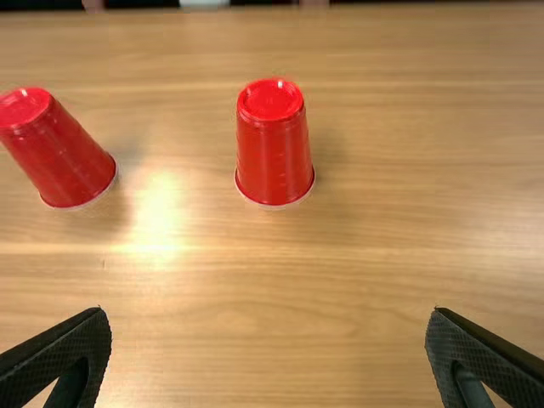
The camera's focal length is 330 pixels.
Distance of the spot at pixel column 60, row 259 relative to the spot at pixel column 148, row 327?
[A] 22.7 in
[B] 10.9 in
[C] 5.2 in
[C]
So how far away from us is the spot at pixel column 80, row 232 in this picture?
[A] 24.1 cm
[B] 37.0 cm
[B]
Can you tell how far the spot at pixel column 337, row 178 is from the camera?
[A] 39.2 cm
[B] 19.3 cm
[A]
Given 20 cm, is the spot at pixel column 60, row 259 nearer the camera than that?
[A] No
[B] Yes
[A]
